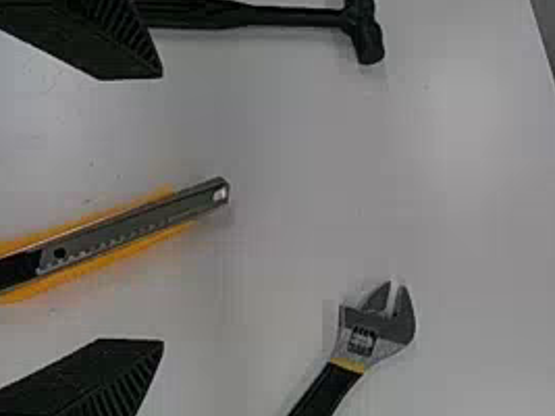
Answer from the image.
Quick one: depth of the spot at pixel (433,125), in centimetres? 34.9 centimetres.
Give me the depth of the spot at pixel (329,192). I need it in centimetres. 31.4 centimetres.
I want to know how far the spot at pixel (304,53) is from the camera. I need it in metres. 0.348 metres.
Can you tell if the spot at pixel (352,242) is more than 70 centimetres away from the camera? No.
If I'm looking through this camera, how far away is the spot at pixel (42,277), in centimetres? 25.2 centimetres.
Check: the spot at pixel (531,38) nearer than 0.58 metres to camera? Yes.
